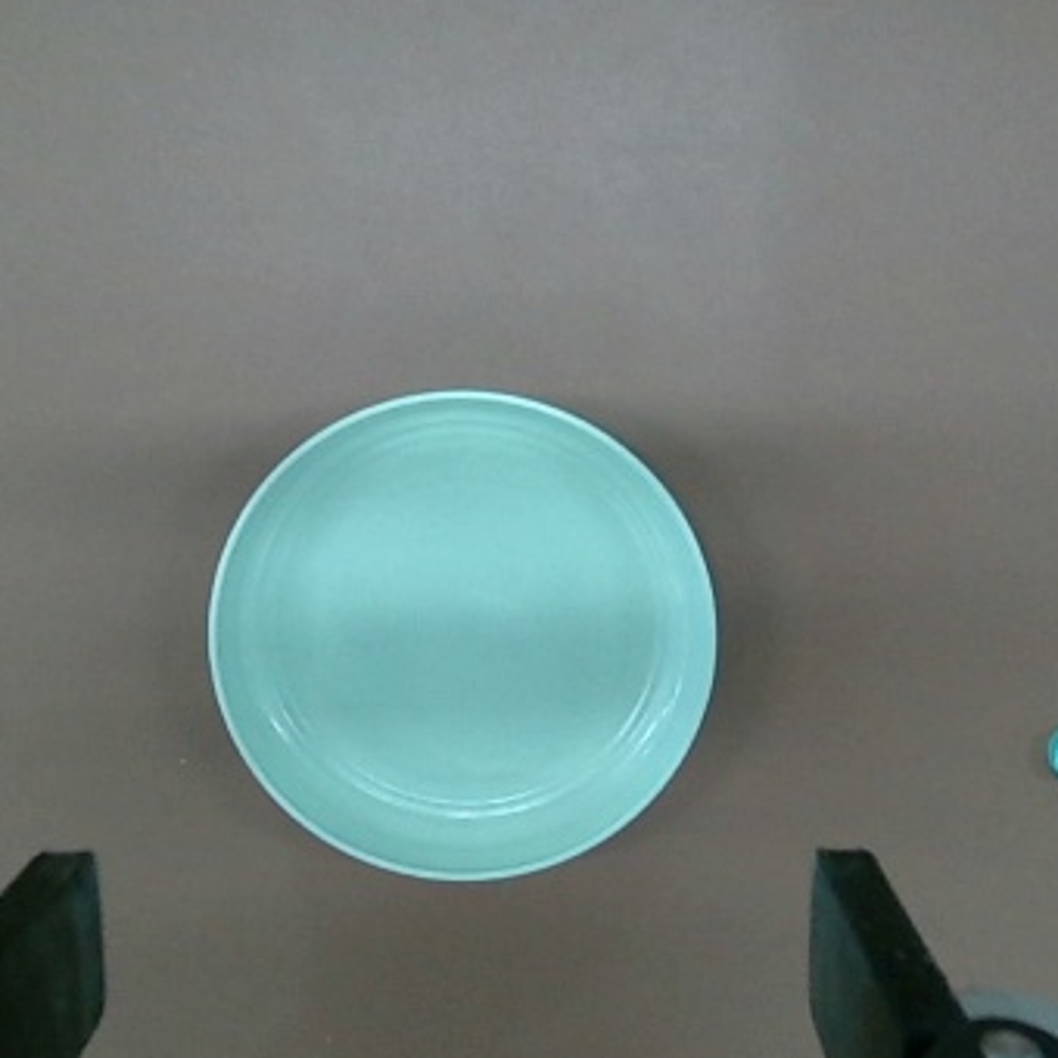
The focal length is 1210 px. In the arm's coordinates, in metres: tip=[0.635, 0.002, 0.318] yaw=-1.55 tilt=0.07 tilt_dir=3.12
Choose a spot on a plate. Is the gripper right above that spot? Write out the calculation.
Plate: pixel (458, 611)
Going straight down, the gripper lands at: (512, 455)
Error right in the image ≈ -0.023 m
Error up in the image ≈ -0.064 m
Image right, in the arm's axes = (cos(yaw), sin(yaw)) = (cos(-1.55), sin(-1.55)) = (0.021, -1.000)
Image up, in the arm's axes = (-sin(yaw), cos(yaw)) = (1.000, 0.021)
Move = error right × image right + error up × image up = -0.023 × (0.021, -1.000) + (-0.064) × (1.000, 0.021) = (-0.064, 0.022) m
New position = tip + move = (0.635, 0.002) + (-0.064, 0.022) = (0.571, 0.024) m
Distance to move = √((-0.064)² + 0.022²) = 0.068 m
Lined up (within 0.02 m)? 0.068 ≥ 0.02, so no
